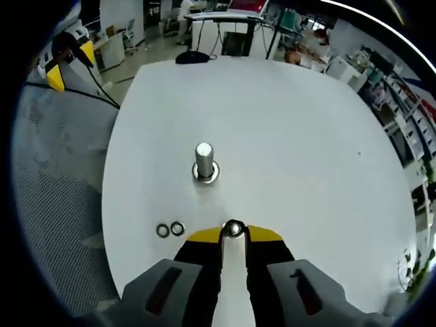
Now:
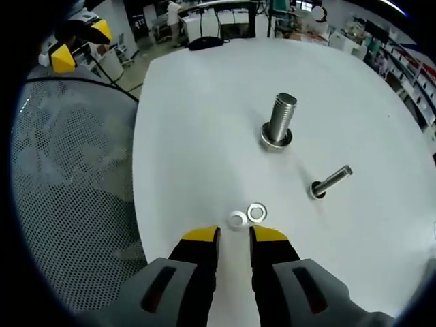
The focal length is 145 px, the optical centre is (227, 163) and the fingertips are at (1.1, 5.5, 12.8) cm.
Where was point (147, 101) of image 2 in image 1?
[127, 112]
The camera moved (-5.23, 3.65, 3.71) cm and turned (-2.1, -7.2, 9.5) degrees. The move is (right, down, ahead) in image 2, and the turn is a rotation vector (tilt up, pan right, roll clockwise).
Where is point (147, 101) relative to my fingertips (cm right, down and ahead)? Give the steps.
Match in image 1: (127, 112)
Lens distortion: too large to triangulate
Depth ≈ 22.6 cm
Right of the camera ≈ -15.3 cm
Down from the camera ≈ -11.8 cm
From the fingertips = (right, down, depth) − fingertips = (-15.3, -11.8, 22.6) − (1.1, 5.5, 12.8) = (-16.4, -17.3, 9.8) cm
Would the fingertips close on that exact spot? no
